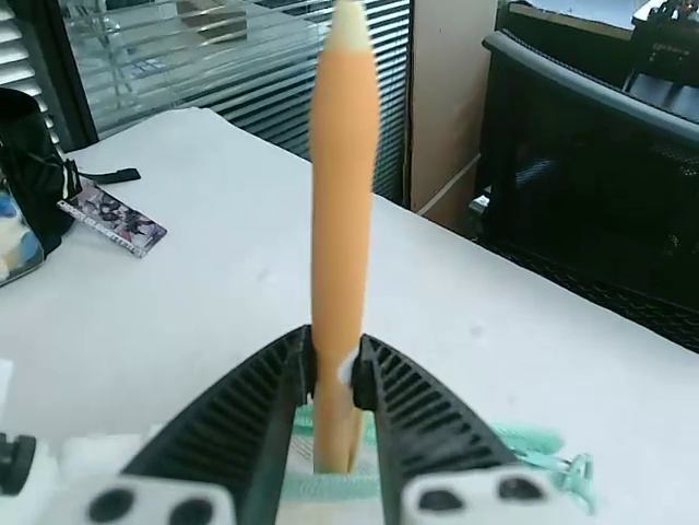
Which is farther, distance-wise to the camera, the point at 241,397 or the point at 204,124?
the point at 204,124

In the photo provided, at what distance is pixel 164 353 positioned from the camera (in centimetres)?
45.7

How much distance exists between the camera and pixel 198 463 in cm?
8.5

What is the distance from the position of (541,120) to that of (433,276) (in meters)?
0.227

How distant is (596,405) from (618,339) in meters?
0.092

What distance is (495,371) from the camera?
0.468 m

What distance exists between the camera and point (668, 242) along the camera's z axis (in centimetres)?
58.8

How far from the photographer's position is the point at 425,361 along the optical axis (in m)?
0.471

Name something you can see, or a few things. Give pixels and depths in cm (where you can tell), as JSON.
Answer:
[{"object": "teal mesh pouch", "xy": [327, 482]}, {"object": "small card", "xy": [114, 212], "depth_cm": 54.7}, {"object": "pen", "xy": [343, 219], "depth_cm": 11.6}, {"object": "dark bag", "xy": [28, 165], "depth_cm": 48.7}]

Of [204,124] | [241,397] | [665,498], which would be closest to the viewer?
[241,397]

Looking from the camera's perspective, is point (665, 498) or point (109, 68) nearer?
point (665, 498)

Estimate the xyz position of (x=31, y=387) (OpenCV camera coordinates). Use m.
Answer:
(-0.282, 0.107, 0.424)

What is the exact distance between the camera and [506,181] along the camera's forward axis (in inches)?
27.62

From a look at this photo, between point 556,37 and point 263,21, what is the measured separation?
94.1 centimetres

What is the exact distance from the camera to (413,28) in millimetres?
1079

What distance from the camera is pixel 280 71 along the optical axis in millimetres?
967

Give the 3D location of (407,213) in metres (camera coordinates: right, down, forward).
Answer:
(0.063, -0.063, 0.636)

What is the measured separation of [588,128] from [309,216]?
33.4 centimetres
